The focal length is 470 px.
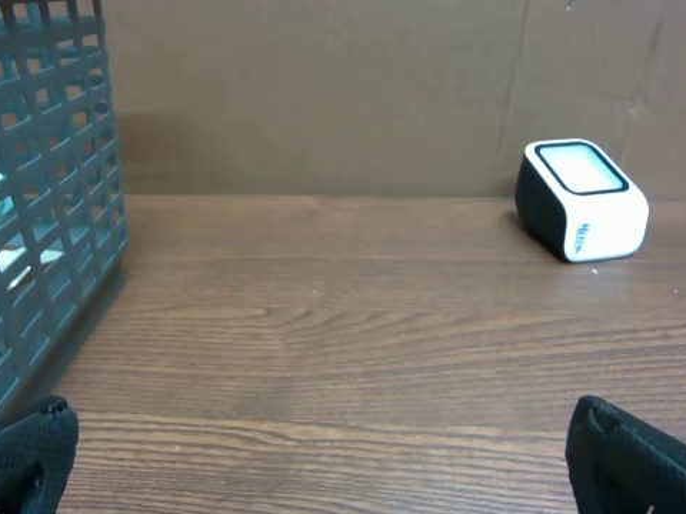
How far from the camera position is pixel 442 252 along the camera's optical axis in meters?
0.491

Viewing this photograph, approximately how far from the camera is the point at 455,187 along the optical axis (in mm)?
622

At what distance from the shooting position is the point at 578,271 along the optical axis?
1.508 ft

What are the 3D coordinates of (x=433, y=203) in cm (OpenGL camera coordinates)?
(11.5, 6.8, -60.1)

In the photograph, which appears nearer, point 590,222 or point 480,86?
point 590,222

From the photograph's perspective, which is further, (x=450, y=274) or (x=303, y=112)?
(x=303, y=112)

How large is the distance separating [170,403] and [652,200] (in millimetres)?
615

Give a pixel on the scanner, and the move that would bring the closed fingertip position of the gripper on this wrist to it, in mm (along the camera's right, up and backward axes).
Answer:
[580, 200], offset (234, 88, -361)

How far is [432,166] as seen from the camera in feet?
1.997

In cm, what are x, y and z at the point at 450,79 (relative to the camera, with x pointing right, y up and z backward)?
(12.6, 20.9, -55.4)

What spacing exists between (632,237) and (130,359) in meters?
0.478

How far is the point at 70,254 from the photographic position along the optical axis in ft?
1.050

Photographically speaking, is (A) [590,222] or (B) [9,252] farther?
(A) [590,222]

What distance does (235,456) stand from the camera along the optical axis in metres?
0.276

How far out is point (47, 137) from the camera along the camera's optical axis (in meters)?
0.290

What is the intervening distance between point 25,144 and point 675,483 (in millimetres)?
335

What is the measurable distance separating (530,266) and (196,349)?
1.071ft

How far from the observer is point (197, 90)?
1.878 ft
